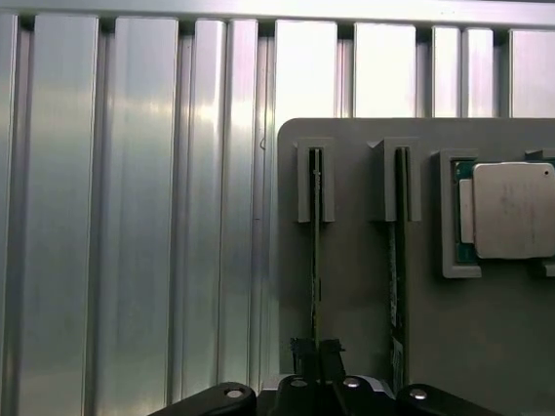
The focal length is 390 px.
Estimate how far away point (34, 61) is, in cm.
18.8
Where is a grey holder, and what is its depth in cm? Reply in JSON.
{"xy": [357, 290], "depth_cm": 18.0}
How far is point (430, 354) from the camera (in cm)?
18.0
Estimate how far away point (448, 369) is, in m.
0.18
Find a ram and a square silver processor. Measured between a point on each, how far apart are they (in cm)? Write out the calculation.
Ram: pixel (316, 233), depth ≈ 16.2 cm
Square silver processor: pixel (513, 210), depth ≈ 17.0 cm
Difference in the image plane ≈ 8.9 cm
Depth difference = 17.0 − 16.2 = 0.8 cm
Total distance = √(difference in the image plane² + depth difference²) = √(8.9² + 0.8²) = 8.9 cm
